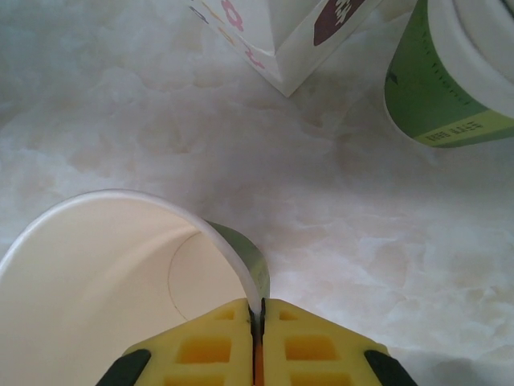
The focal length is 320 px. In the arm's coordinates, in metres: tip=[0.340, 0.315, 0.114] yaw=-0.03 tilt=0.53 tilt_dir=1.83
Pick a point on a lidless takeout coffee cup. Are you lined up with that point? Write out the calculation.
Lidless takeout coffee cup: pixel (115, 267)
Spot straight below the gripper: (285, 262)
Error right in the image: about -0.069 m
Error up in the image: about 0.007 m
Image right, in the arm's axes = (cos(yaw), sin(yaw)) = (cos(-0.03), sin(-0.03)) = (1.000, -0.030)
Image up, in the arm's axes = (-sin(yaw), cos(yaw)) = (0.030, 1.000)
Move = error right * image right + error up * image up = -0.069 * (1.000, -0.030) + 0.007 * (0.030, 1.000) = (-0.069, 0.009) m
Goal = tip + move = (0.340, 0.315) + (-0.069, 0.009) = (0.271, 0.324) m
Distance to move = sqrt((-0.069)^2 + 0.009^2) = 0.070 m
Lined up (within 0.02 m)? 0.070 >= 0.02, so no
